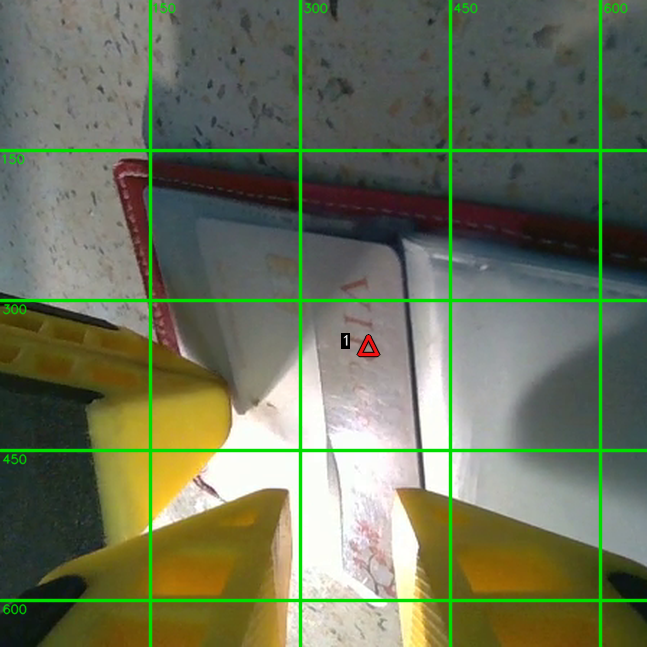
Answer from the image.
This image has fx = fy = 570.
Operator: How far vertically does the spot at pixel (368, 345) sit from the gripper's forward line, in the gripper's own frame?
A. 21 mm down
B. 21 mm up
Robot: B.
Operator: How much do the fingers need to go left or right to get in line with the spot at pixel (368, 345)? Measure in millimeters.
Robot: 5 mm right
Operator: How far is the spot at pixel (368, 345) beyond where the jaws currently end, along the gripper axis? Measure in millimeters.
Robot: 21 mm
